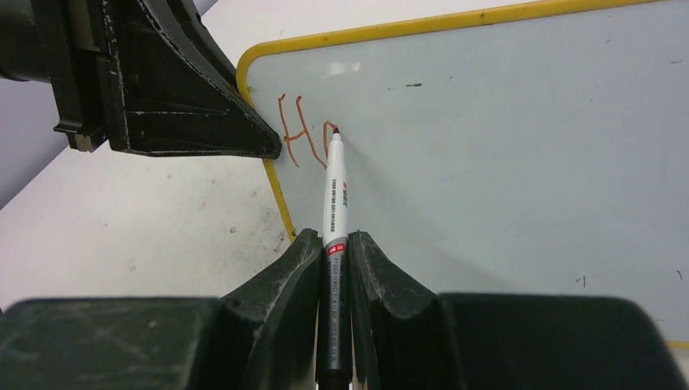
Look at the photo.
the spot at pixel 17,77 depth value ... 0.171 m
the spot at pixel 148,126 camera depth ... 0.183 m
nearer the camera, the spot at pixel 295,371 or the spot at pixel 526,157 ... the spot at pixel 295,371
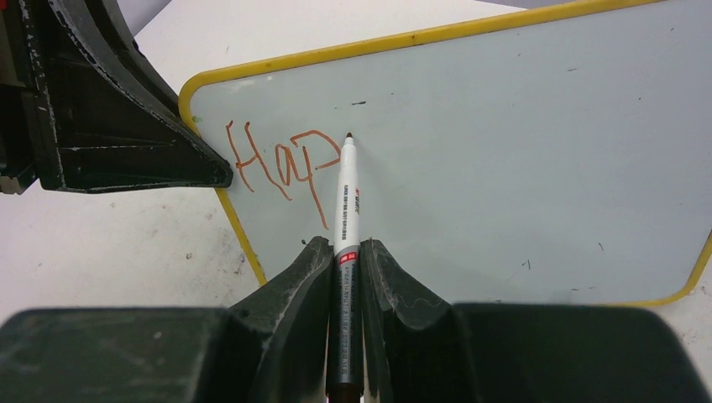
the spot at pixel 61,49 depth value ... 0.148 m
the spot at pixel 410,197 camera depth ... 0.214 m
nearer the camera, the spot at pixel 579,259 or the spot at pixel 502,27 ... the spot at pixel 502,27
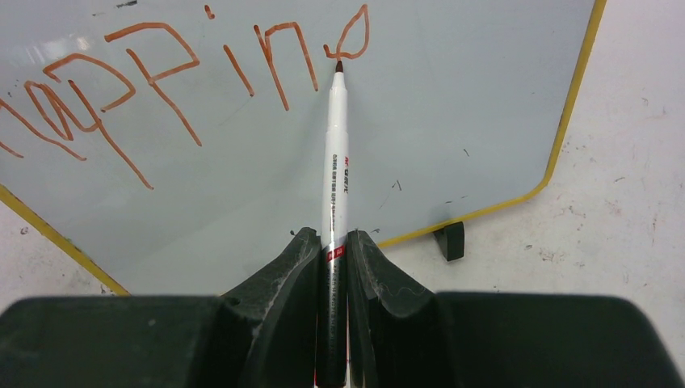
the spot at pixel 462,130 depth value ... 0.185 m
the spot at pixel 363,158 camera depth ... 0.185 m
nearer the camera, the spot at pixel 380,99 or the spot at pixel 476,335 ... the spot at pixel 476,335
